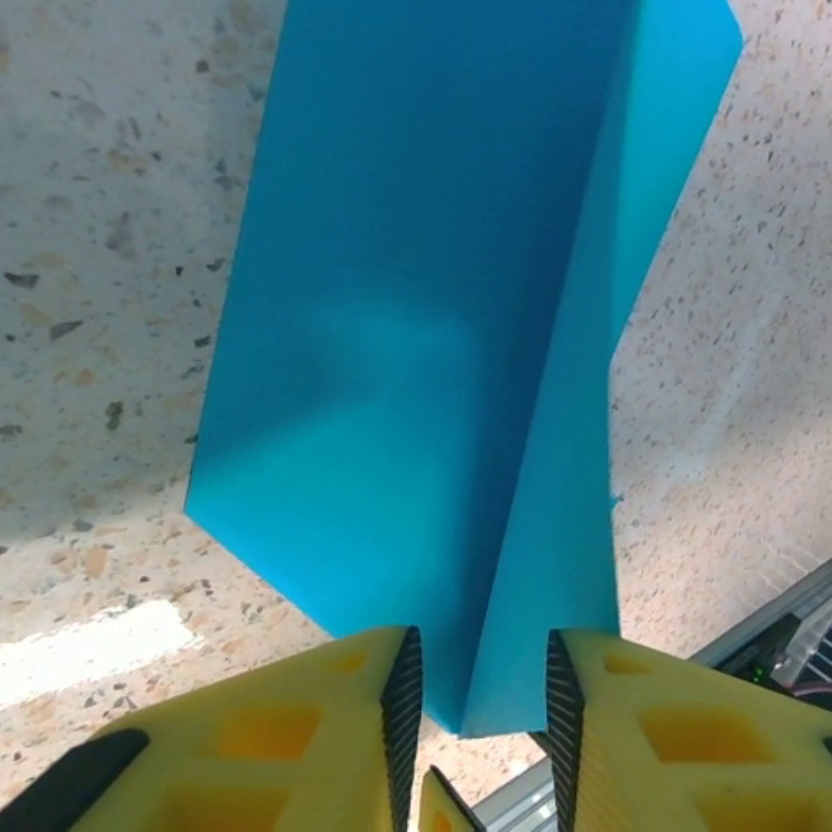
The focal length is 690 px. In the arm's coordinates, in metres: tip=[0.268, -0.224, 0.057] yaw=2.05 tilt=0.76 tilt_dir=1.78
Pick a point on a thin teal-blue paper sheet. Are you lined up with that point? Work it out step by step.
Thin teal-blue paper sheet: at (476, 154)
Where the gripper would land if it went straight down: (320, 498)
Offset right in the image ≈ 0.035 m
Offset up in the image ≈ 0.052 m
Image right, in the arm's axes = (cos(yaw), sin(yaw)) = (cos(2.05), sin(2.05)) = (-0.461, 0.887)
Image up, in the arm's axes = (-sin(yaw), cos(yaw)) = (-0.887, -0.461)
Move = offset right × image right + offset up × image up = 0.035 × (-0.461, 0.887) + 0.052 × (-0.887, -0.461) = (-0.062, 0.007) m
Goal = tip + move = (0.268, -0.224) + (-0.062, 0.007) = (0.206, -0.217) m
Distance to move = √((-0.062)² + 0.007²) = 0.062 m
Lined up (within 0.02 m)? 0.062 ≥ 0.02, so no
